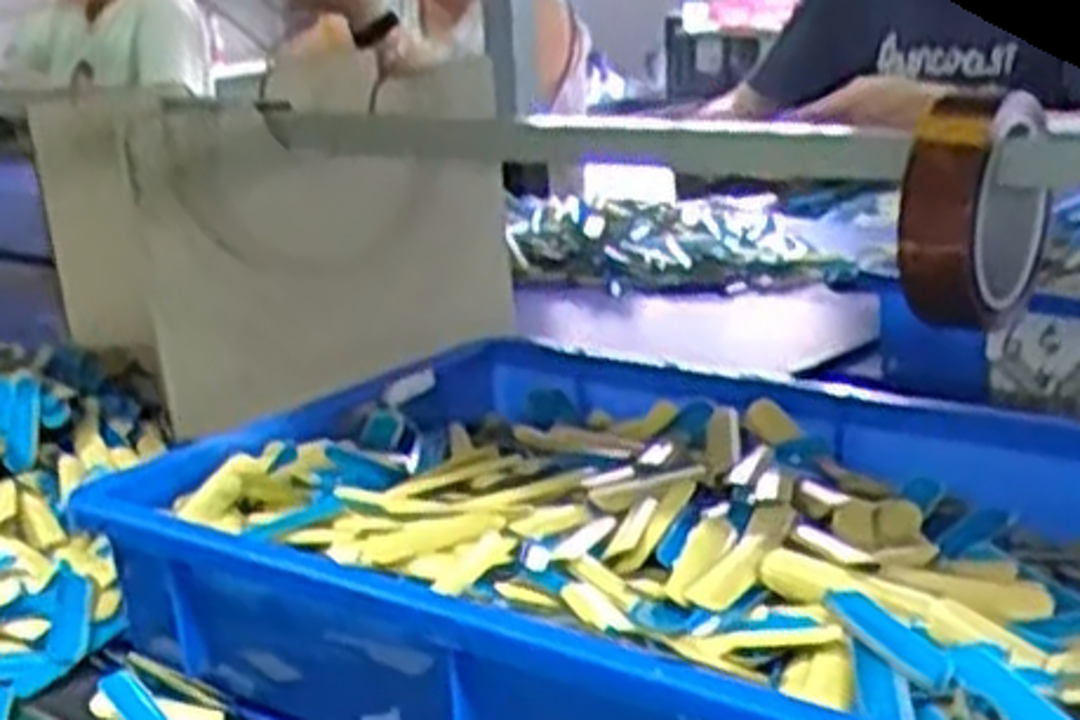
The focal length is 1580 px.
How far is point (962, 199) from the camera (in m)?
0.667
